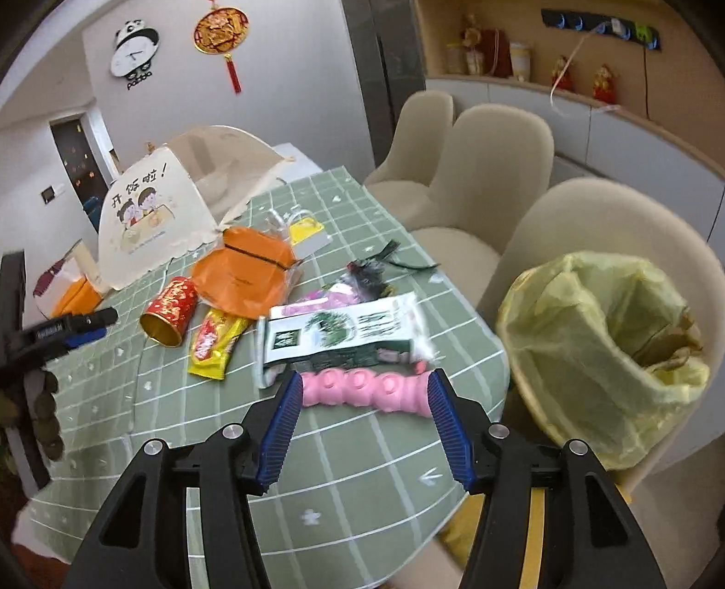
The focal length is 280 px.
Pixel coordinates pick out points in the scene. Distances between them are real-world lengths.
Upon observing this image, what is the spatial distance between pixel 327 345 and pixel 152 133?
213.1 centimetres

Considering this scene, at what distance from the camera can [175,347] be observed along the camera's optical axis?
1.056 ft

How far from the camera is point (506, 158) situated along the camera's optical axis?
2.169 feet

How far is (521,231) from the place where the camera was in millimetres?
342

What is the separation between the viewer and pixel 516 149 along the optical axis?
62.1 centimetres

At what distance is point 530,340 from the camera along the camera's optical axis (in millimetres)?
251

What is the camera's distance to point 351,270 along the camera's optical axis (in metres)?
0.326

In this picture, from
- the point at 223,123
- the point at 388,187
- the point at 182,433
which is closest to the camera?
the point at 182,433

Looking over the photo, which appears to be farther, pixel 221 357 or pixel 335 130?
pixel 335 130

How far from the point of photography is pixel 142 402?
0.864 ft

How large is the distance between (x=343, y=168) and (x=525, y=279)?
1.655 feet

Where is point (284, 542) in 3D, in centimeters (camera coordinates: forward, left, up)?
(15.3, 6.2, -19.2)

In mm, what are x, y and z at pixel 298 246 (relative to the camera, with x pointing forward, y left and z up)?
(383, 89, 67)

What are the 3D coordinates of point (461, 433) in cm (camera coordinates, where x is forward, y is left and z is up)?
(7.4, -3.0, -4.1)

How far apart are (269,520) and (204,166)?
936 millimetres

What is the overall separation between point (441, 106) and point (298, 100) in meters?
1.167

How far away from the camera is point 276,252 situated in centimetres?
33.5

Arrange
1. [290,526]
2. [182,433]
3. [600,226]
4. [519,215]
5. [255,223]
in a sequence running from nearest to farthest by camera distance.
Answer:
[290,526], [182,433], [600,226], [255,223], [519,215]

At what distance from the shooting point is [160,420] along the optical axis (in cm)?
24.4

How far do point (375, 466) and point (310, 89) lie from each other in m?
2.115

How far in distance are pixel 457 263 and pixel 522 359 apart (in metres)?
0.640

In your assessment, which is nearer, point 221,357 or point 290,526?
point 290,526
